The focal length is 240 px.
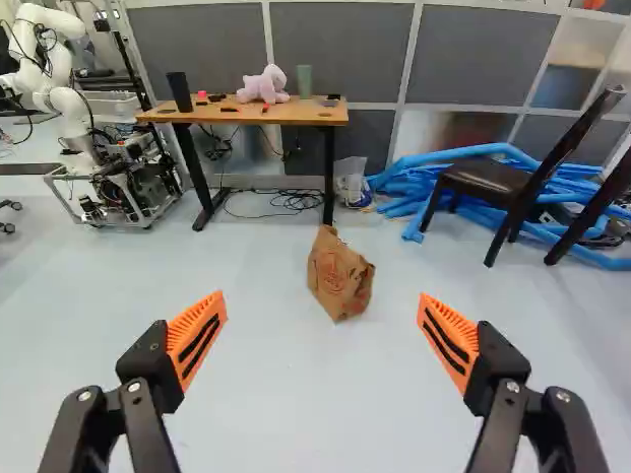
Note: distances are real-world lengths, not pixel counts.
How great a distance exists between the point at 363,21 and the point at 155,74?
1333 mm

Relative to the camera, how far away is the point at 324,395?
2.855 feet

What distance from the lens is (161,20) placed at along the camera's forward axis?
145.2 cm

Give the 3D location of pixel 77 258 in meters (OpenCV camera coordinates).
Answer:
(-1.433, 0.133, 1.461)

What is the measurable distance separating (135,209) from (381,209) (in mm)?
1617

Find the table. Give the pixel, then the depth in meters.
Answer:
(241, 115), 1.241 meters

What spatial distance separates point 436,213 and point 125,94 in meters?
2.212

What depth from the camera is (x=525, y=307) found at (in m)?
1.159

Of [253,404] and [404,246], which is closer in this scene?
[253,404]

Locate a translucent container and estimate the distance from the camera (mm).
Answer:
[350,182], 1754 mm

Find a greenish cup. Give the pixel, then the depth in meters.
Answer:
[306,81], 1.464 meters

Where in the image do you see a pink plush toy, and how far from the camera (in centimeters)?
(264,83), 135.9 centimeters

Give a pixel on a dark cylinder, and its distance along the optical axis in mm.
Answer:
(178,91), 1245 mm

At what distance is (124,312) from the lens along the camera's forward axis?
46.00 inches

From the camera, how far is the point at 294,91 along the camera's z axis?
1635 millimetres

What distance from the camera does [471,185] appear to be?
1.282 m

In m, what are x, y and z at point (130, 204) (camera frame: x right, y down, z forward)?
(-1.118, -0.191, 1.493)

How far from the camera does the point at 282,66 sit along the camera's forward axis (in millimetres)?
1563

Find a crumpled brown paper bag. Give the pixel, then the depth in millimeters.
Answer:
(339, 274), 1074 millimeters

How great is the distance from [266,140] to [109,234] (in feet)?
4.128

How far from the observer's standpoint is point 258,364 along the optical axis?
3.147 ft

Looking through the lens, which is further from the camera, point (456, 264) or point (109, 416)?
point (456, 264)

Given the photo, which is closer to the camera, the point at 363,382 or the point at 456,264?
the point at 363,382
